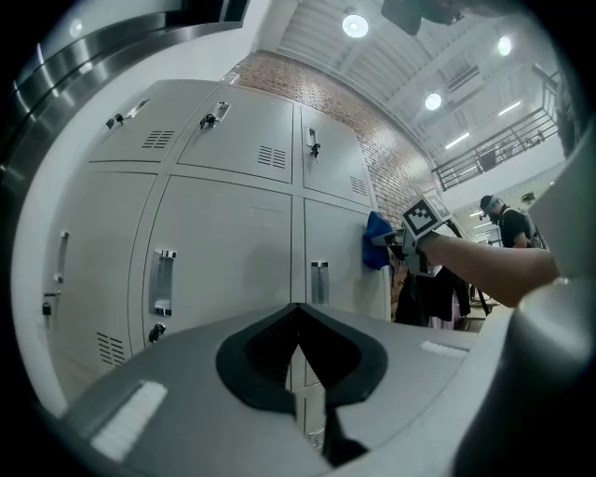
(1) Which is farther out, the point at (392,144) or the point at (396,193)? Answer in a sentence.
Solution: The point at (392,144) lies farther out.
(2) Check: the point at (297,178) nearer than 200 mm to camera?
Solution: No
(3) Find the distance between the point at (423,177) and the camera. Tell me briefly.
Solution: 2665 mm, roughly.
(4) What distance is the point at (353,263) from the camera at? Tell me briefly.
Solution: Around 335 mm.
